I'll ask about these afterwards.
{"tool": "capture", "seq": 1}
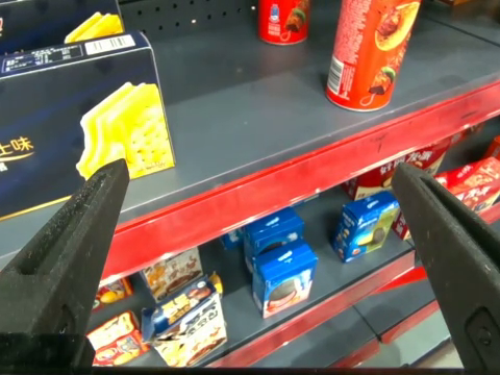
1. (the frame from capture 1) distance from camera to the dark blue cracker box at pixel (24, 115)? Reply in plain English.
The camera is 20.0 centimeters from the dark blue cracker box at pixel (24, 115).
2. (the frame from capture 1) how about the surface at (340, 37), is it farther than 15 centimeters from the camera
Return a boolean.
true
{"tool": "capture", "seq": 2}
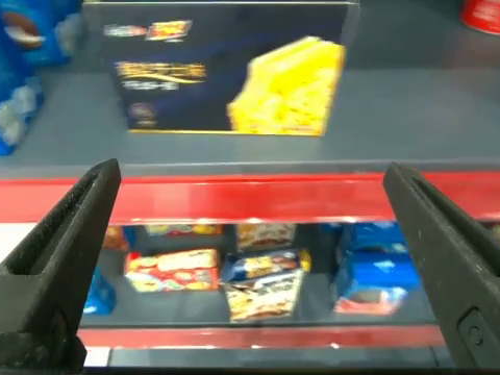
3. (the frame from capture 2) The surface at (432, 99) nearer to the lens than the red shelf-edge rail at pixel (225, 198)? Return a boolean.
false
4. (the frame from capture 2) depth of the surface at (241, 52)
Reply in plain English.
Approximately 21.6 centimeters.
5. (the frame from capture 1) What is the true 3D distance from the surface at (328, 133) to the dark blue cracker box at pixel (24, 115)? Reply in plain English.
The distance is about 24.1 centimeters.
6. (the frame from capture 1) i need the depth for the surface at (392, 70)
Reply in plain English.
I'd estimate 32.5 centimeters.
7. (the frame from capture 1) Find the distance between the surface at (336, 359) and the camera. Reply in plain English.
The camera is 82.1 centimeters from the surface at (336, 359).
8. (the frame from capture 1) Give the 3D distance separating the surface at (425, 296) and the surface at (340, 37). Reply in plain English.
They're about 85.9 centimeters apart.
